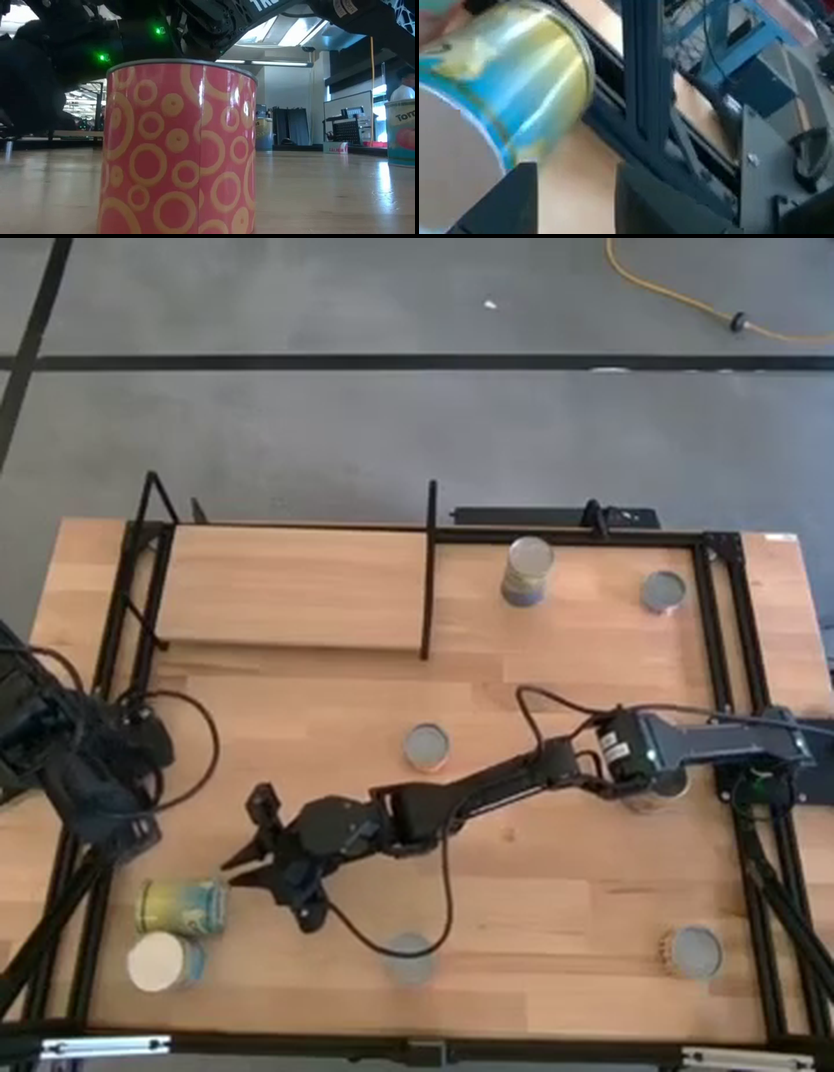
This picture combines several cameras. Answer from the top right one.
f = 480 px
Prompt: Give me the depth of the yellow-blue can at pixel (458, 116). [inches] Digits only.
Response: 5.0

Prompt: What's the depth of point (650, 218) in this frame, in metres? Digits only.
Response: 0.089

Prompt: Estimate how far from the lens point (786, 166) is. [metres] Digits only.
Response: 0.441

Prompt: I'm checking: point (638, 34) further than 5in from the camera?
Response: Yes

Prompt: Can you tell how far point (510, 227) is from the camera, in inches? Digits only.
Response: 2.9

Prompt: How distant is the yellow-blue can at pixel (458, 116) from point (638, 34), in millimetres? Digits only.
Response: 161

